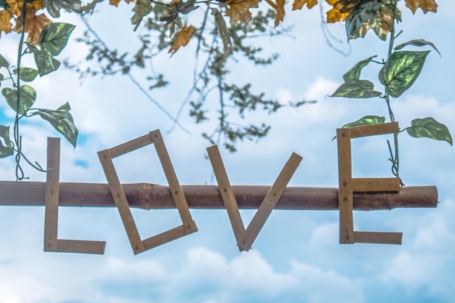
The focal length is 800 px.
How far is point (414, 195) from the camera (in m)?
1.79
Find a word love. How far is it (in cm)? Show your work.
Position in the image: (224, 192)
Opposite edges: (47, 203), (399, 186)
Size in the image = √((399 - 47)² + (203 - 186)²) = 352 px
Actual size ≈ 78.7 cm
Depth = focal length · actual size / size in the image = 800 · 78.7 / 352 = 178.9 cm
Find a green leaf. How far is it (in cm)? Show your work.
Position in the image: (223, 33)
Opposite edges: (216, 9), (230, 54)
Size in the image = √((230 - 216)² + (54 - 9)²) = 47 px
Actual size ≈ 10.6 cm
Depth = focal length · actual size / size in the image = 800 · 10.6 / 47 = 180.4 cm
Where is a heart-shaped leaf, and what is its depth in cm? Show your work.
Position in the image: (357, 89)
Opposite edges: (331, 96), (379, 91)
Size in the image = √((379 - 331)² + (96 - 91)²) = 48 px
Actual size ≈ 11.1 cm
Depth = focal length · actual size / size in the image = 800 · 11.1 / 48 = 185.0 cm
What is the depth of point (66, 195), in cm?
178.2
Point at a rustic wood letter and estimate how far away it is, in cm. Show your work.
Position in the image: (124, 202)
Opposite edges: (127, 142), (165, 243)
Size in the image = √((165 - 127)² + (243 - 142)²) = 108 px
Actual size ≈ 24.0 cm
Depth = focal length · actual size / size in the image = 800 · 24.0 / 108 = 177.8 cm
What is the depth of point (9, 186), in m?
1.78
